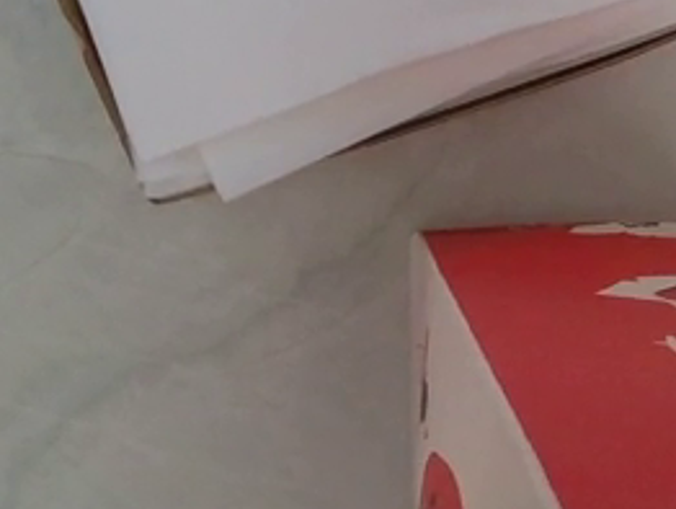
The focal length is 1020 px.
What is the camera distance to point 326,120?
257 millimetres

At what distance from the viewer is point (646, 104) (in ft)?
1.031

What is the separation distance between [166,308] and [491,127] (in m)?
0.116

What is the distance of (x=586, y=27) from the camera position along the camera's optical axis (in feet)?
0.822

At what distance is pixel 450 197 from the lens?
319 mm

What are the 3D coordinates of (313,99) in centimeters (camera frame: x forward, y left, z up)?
(25.4, 0.5, 3.8)

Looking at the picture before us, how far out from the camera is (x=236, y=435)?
328 mm

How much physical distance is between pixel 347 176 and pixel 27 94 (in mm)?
100

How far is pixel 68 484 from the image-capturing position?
33.1 cm

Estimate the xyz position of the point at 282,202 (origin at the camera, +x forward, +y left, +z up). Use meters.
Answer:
(0.321, 0.016, 0.016)

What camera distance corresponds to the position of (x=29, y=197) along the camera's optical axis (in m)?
0.323

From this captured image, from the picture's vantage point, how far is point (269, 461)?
12.94 inches

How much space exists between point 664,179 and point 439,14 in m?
0.109

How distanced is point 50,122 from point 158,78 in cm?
7.6

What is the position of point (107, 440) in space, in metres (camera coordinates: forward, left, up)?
(0.329, 0.072, -0.059)

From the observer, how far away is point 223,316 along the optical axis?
0.325 meters

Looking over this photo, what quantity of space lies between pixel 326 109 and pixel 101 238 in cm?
10.2
